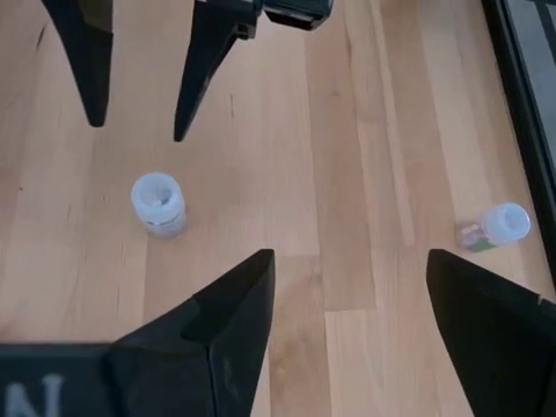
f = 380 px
Compare the depth of pixel (43, 55) and pixel (262, 334). Which is farther? Pixel (43, 55).
Compare the depth of pixel (365, 145) and pixel (458, 41). Which is farther? Pixel (458, 41).
Compare the depth of pixel (37, 44) and pixel (321, 374). Which is farther? Pixel (37, 44).
Pixel (2, 63) — depth? 33.0 cm.
How long would a straight line from pixel (458, 41) to pixel (2, 63) be? 47.1 cm.
